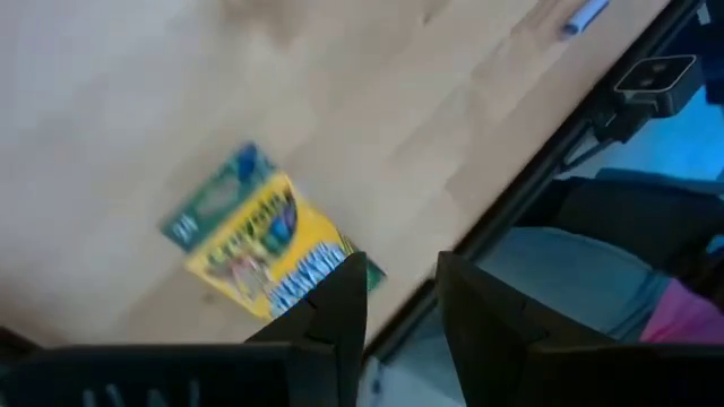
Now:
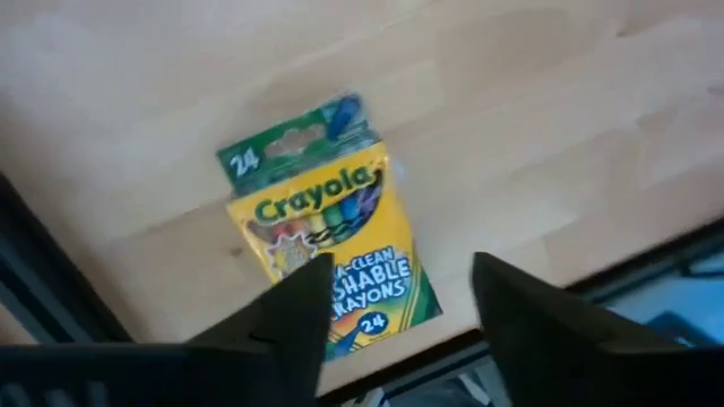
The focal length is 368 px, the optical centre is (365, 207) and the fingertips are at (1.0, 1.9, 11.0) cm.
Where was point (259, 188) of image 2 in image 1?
[204, 242]
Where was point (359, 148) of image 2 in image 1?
[266, 182]
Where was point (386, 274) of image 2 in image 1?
[327, 263]
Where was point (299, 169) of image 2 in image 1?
[229, 216]
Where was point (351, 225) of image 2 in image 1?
[284, 239]
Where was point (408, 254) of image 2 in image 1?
[338, 241]
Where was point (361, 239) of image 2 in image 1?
[296, 246]
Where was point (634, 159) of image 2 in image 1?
[482, 102]
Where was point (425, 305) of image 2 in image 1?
[370, 274]
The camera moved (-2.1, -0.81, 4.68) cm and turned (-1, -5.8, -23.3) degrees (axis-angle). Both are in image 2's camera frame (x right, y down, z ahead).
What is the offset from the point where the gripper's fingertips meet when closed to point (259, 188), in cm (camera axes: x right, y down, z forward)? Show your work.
In image 1: (204, 242)
Lens distortion: small, but the point shifts too little to triangulate reliably
Estimated depth: about 15.3 cm
Right of the camera = (x - centre x) * depth / focal length = (259 - 365) * 15.3 / 368 = -4.4 cm
Down from the camera = (y - centre y) * depth / focal length = (188 - 207) * 15.3 / 368 = -0.8 cm
From the fingertips = (right, down, depth) - fingertips = (-4.4, -0.8, 15.3) - (1.0, 1.9, 11.0) = (-5.4, -2.7, 4.3) cm
Between the fingers? no
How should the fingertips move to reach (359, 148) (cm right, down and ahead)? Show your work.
In image 1: (266, 182)
Lens distortion: small
With the camera's turn undone = (266, 182) rotated by (1, 5.8, 23.3) degrees = (323, 147)
Shift in x = 323 - 359 = -36 px
Pixels from centre = 323 - 365 = -42 px
Depth = (focal length * move right - pixels from centre * move ahead) / shift = (368 * (-2.1) - (-42) * 4.68) / (-36) = (-772.8 - (-196.56)) / (-36) = -576.24 / (-36) = 16.0 cm
Right of the camera = (x - centre x) * depth / focal length = (359 - 365) * 16.0 / 368 = -0.3 cm
Down from the camera = (y - centre y) * depth / focal length = (148 - 207) * 16.0 / 368 = -2.6 cm
From the fingertips = (right, down, depth) - fingertips = (-0.3, -2.6, 16.0) - (1.0, 1.9, 11.0) = (-1.3, -4.5, 5.0) cm
Between the fingers? no
